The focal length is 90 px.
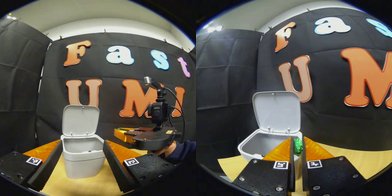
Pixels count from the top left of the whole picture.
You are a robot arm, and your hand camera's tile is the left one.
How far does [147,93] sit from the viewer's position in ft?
2.169

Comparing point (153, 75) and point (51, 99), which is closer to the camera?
point (153, 75)

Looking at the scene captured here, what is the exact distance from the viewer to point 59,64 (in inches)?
33.84

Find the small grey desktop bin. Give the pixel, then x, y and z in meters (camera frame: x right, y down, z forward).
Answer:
(82, 160), at (-0.050, 0.315, 0.288)

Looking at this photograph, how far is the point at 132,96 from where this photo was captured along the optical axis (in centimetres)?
69.1

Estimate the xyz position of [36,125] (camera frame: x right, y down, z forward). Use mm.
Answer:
(-674, 350, 749)

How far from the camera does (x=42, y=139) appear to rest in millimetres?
753

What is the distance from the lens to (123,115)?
28.06 inches

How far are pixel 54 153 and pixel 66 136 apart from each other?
16.88 inches

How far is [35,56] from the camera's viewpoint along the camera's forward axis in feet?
2.233

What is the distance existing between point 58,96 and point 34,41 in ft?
2.685

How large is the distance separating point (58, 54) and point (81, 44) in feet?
1.021

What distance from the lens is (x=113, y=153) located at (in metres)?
0.095

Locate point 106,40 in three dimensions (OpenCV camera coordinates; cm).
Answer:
(13.4, -73.5, 78.0)

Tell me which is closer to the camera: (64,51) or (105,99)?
(105,99)

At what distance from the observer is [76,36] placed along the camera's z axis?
0.856 meters

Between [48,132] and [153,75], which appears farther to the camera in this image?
[48,132]

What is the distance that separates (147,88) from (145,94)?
59mm
